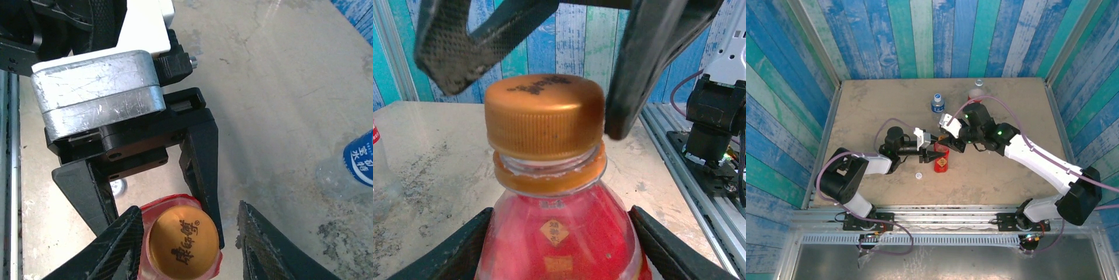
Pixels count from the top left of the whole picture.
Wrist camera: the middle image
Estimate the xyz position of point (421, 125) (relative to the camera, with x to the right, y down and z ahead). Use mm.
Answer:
(-331, -35, 537)

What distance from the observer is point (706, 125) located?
0.362 metres

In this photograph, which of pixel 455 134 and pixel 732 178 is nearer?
pixel 732 178

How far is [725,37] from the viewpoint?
328 millimetres

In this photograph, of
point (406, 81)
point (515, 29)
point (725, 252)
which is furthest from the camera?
point (406, 81)

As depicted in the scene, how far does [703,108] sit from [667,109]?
1.000 ft

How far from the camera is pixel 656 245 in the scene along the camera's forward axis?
67 millimetres

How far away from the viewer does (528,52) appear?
0.645 metres

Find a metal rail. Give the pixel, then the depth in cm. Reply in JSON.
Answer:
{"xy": [692, 188], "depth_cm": 36.2}

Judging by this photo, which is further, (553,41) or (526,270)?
(553,41)

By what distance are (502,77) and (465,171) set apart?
38.6 cm

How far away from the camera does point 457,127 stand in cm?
53.1

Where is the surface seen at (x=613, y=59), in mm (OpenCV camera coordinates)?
(150, -228, 639)

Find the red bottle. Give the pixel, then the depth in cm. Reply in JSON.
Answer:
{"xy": [559, 245], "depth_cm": 6.6}

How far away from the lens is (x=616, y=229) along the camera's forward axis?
0.074m

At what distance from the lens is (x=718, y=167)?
386 mm

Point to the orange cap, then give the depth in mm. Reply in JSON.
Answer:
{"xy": [543, 117], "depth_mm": 53}

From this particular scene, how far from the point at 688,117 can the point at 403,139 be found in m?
0.559

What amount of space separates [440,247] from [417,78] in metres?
0.805

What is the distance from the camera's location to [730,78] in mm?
329
